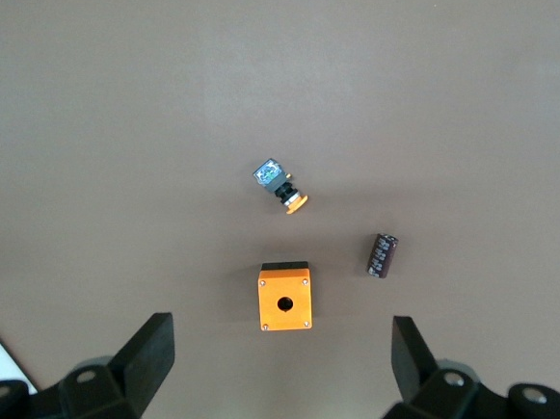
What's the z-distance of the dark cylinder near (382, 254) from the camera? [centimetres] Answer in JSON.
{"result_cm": 55.3}
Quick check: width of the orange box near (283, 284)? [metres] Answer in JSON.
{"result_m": 0.072}
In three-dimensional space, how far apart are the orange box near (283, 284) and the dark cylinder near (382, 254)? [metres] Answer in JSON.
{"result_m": 0.152}
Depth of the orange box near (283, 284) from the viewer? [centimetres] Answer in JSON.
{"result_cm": 51.6}
